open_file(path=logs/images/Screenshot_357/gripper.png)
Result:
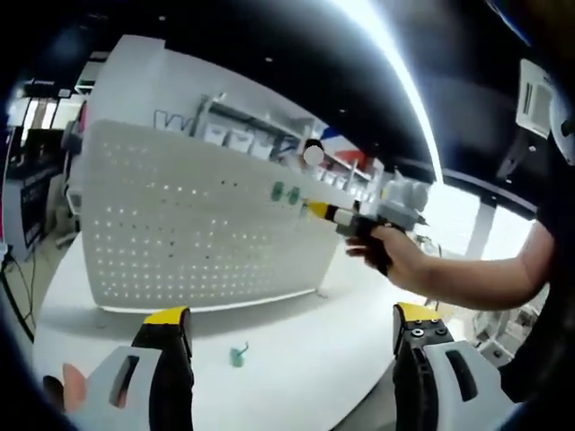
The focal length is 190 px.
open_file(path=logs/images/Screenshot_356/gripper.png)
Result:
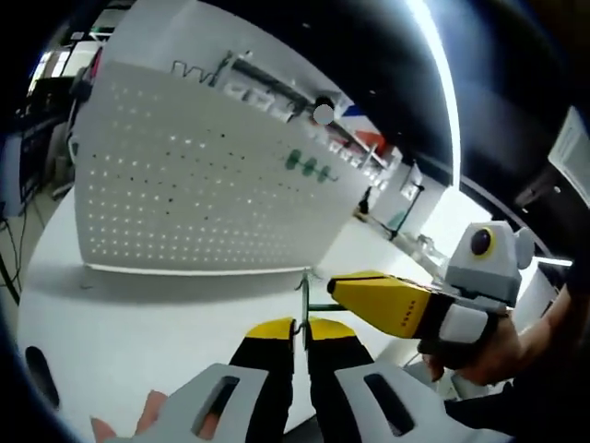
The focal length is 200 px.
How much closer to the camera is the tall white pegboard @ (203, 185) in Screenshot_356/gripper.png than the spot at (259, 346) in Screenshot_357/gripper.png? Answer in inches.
1.8 inches
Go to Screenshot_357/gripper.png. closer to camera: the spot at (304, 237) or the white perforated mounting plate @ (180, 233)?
the white perforated mounting plate @ (180, 233)
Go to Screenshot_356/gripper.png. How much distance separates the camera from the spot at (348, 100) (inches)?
119.5 inches
